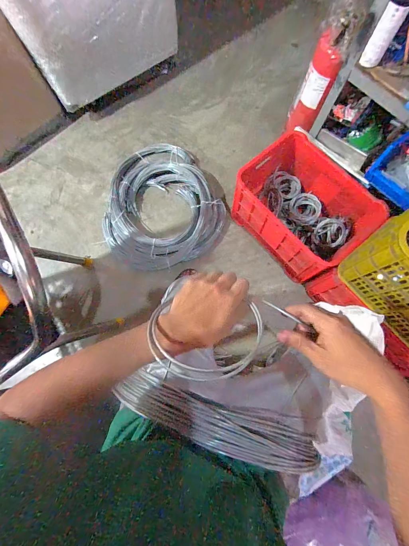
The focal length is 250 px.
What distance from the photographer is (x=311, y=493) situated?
844 millimetres

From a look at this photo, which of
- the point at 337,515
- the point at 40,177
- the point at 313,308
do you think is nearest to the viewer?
the point at 313,308

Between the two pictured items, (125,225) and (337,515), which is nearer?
(337,515)

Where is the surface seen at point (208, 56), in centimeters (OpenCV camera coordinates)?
(2.4, -137.5, 159.5)

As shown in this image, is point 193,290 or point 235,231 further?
point 235,231

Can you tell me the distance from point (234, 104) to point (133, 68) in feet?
1.998

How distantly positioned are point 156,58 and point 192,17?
0.324m

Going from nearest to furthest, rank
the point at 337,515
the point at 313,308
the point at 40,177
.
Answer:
the point at 313,308
the point at 337,515
the point at 40,177

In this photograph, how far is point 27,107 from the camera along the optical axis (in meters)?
1.292

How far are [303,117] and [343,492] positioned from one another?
4.882 feet

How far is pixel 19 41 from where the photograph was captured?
1066 millimetres

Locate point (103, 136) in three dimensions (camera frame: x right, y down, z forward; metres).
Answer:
(-0.581, -0.782, 1.442)

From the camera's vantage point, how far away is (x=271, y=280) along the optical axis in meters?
1.273

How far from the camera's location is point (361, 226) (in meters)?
1.103

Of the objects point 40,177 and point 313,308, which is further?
point 40,177

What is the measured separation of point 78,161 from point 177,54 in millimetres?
869

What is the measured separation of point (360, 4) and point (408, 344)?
107.4cm

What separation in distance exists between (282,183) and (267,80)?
99.8cm

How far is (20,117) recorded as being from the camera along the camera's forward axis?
1.307m

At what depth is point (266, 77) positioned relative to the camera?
172.7cm

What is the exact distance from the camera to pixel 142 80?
4.800 ft

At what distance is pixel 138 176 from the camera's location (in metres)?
1.344

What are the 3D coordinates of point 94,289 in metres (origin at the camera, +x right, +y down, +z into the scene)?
(-0.552, 0.083, 1.261)
